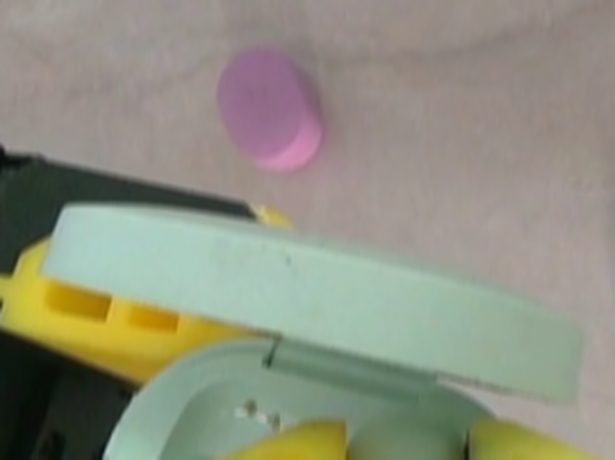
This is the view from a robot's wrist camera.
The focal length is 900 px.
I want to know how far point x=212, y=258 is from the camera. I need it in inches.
Approx. 3.2 in.
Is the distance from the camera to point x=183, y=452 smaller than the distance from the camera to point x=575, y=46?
Yes.
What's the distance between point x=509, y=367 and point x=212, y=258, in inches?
Approx. 1.1 in.
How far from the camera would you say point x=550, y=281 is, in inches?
Approx. 13.9 in.
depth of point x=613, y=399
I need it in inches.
Approx. 13.1 in.
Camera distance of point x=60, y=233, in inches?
Approx. 3.7 in.
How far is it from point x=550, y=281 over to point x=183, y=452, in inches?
Approx. 10.3 in.
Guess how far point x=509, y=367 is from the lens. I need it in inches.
Approx. 3.0 in.
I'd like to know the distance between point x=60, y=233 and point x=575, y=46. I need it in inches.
Approx. 12.5 in.
